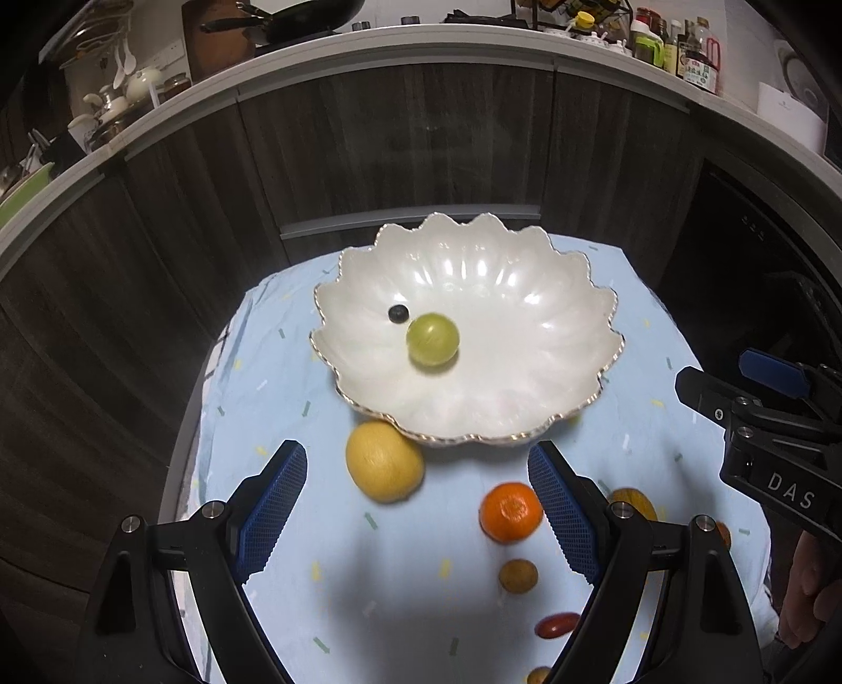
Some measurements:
> Would the light blue cloth near column 274, row 379 have to move leftward in the picture to reach its centre?
no
> Would a student be correct in claiming the camera is closer to the green grape near column 433, row 340 than to the orange mandarin near column 511, row 512?
no
> Which would a vertical shutter slit moving right-to-left across the frame expose first, the orange mandarin near column 511, row 512 or the yellow lemon?
the orange mandarin
> In standard image pixel coordinates, would the check x(the yellow lemon) > x(the orange mandarin near column 511, row 512) pass?
no
